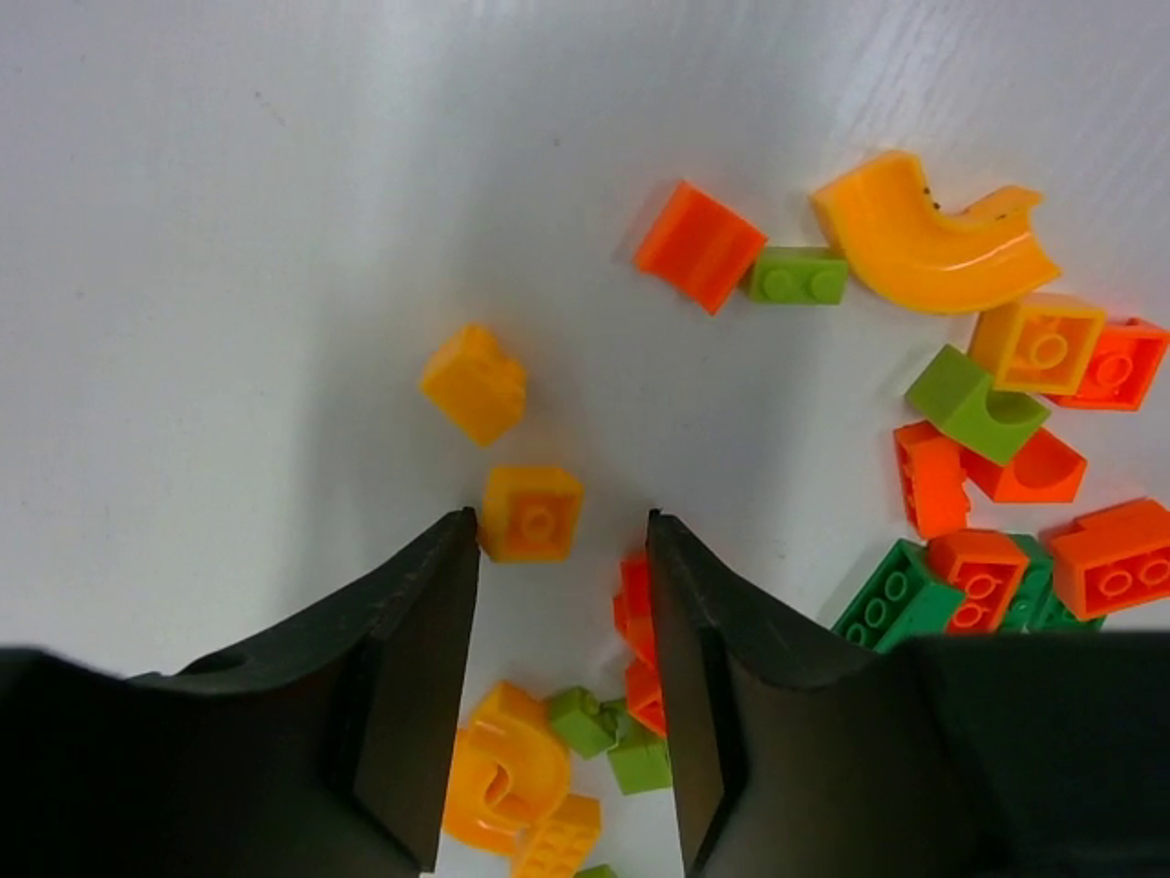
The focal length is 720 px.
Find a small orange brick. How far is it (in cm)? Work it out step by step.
Position in the image: (701, 246)
Endpoints: (657, 221), (742, 275)
Size in pixels = sqrt((742 - 657)**2 + (275 - 221)**2) = 101 px
Physical size ~ 1.7 cm
Depth = focal length * physical size / size in pixels = 720 * 1.7 / 101 = 12.1 cm
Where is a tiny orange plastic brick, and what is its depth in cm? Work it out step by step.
Position in the image: (531, 502)
Endpoints: (483, 513), (578, 513)
Size in pixels = 578 - 483 = 95 px
Physical size ~ 1.8 cm
Depth = focal length * physical size / size in pixels = 720 * 1.8 / 95 = 13.6 cm
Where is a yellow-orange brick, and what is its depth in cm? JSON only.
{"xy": [554, 849], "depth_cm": 19.2}
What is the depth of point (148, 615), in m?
0.160
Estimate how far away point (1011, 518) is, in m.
0.153
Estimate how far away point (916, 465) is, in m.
0.141
